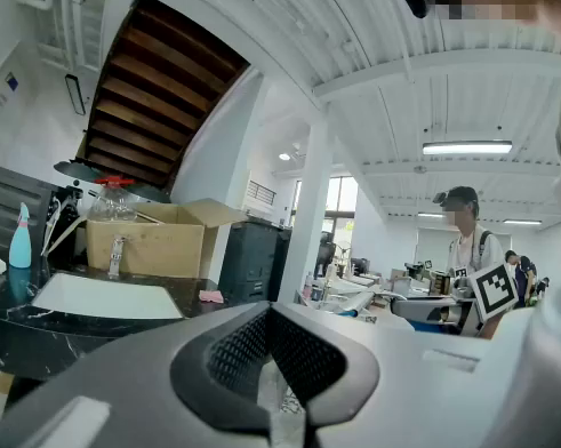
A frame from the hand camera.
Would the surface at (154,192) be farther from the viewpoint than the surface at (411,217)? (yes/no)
no

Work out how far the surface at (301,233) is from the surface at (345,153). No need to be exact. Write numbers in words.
five feet

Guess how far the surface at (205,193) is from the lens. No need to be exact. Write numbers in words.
five feet

